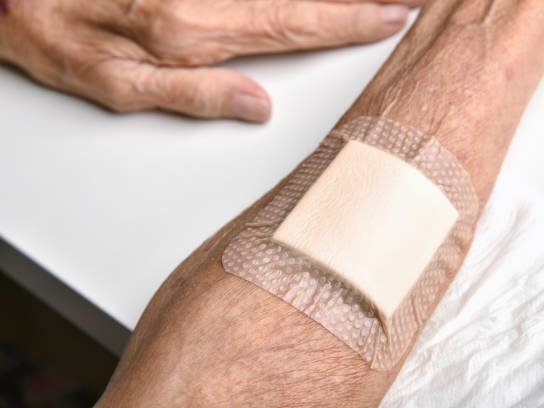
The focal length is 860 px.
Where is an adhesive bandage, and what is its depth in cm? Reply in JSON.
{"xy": [364, 235], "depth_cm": 33.4}
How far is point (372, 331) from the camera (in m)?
0.340
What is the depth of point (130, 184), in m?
0.427
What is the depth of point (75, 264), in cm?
41.0
